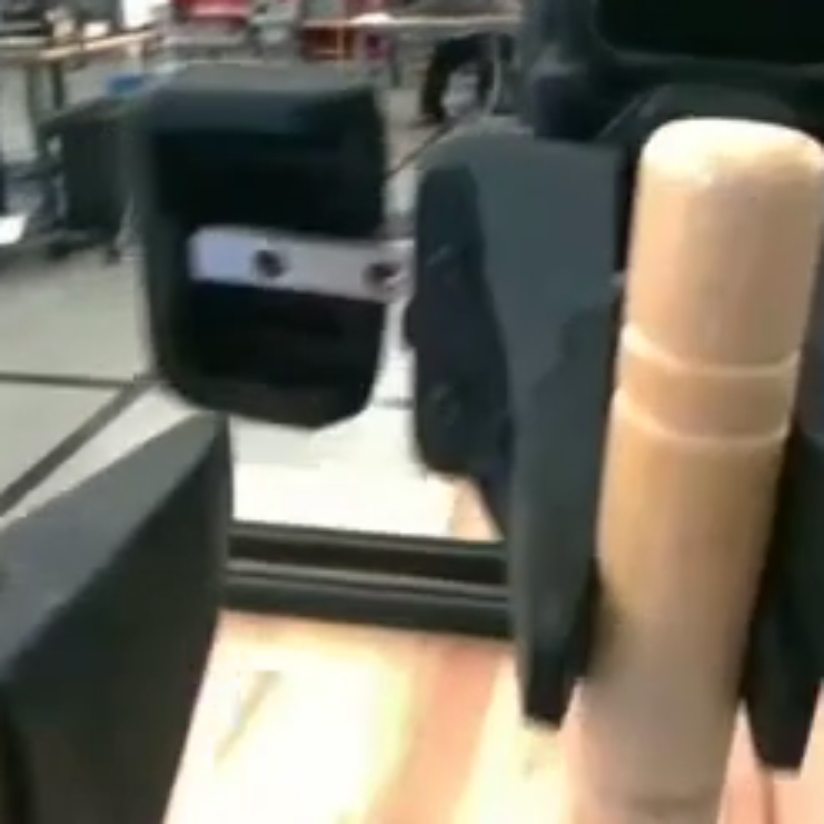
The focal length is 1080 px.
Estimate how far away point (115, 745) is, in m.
0.076
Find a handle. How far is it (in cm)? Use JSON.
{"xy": [708, 465], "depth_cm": 9.9}
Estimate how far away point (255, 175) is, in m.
0.179
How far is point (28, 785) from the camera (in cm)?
6.3
